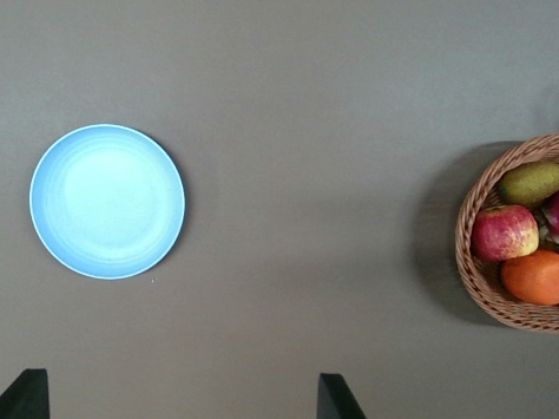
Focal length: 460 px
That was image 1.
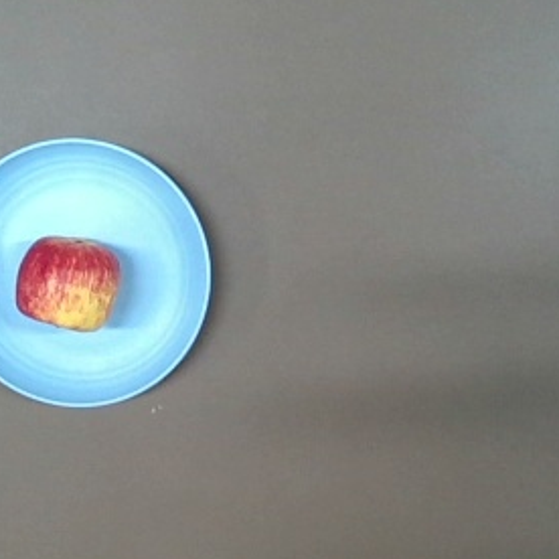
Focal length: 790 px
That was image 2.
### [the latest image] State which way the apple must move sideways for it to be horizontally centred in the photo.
right

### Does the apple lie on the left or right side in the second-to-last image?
right

